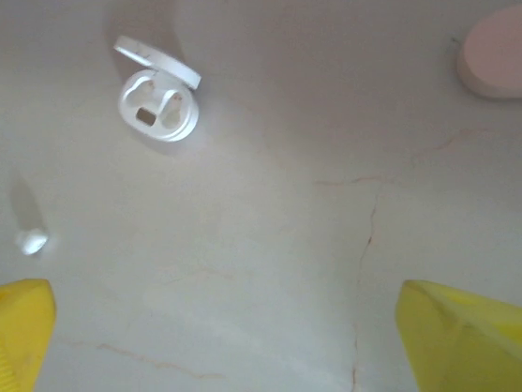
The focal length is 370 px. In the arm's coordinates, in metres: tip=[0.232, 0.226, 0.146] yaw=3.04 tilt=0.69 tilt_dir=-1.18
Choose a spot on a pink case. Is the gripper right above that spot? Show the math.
Pink case: pixel (494, 54)
Where the gripper would land: (305, 251)
Gap right in the picture ≈ 0.093 m
Gap up in the picture ≈ 0.096 m
Picture right, in the arm's axes = (cos(yaw), sin(yaw)) = (cos(3.04), sin(3.04)) = (-0.995, 0.101)
Picture up, in the arm's axes = (-sin(yaw), cos(yaw)) = (-0.101, -0.995)
Move = gap right * picture right + gap up * picture up = 0.093 * (-0.995, 0.101) + 0.096 * (-0.101, -0.995) = (-0.102, -0.086) m
Goal = tip + move = (0.232, 0.226) + (-0.102, -0.086) = (0.130, 0.140) m
Length of the move = sqrt((-0.102)^2 + (-0.086)^2) = 0.133 m
Lined up (within 0.02 m)? 0.133 >= 0.02, so no
